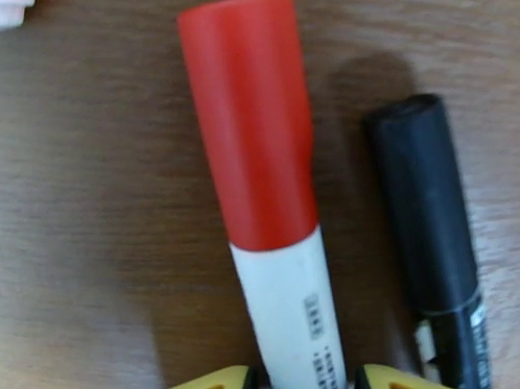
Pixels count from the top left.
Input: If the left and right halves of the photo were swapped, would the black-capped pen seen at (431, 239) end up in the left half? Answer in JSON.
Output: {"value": "yes"}
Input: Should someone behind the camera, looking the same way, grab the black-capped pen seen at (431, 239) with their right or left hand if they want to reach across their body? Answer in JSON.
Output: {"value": "left"}
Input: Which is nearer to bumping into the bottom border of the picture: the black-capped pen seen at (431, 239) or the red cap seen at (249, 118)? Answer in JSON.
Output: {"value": "the black-capped pen"}
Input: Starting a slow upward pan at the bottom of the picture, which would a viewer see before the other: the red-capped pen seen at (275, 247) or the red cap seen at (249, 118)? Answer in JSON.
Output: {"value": "the red-capped pen"}
